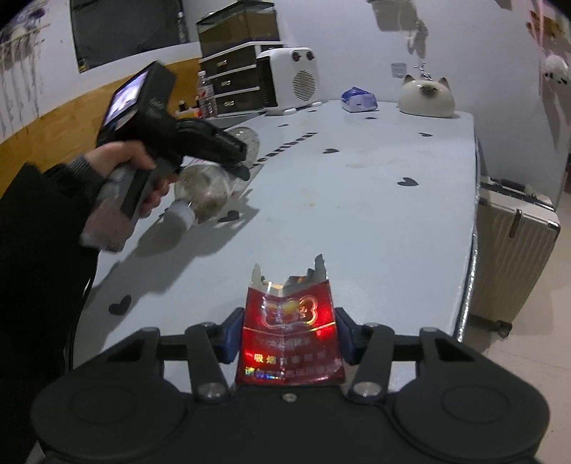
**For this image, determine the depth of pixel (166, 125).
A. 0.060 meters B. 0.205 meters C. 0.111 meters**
B.

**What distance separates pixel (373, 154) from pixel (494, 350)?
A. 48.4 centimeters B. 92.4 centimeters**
B.

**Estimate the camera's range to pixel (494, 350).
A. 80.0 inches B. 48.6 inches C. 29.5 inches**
C.

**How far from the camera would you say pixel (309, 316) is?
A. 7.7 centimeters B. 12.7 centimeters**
B.

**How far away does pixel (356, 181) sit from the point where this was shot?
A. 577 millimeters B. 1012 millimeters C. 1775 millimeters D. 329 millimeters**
D.

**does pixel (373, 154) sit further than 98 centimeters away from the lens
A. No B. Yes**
A.

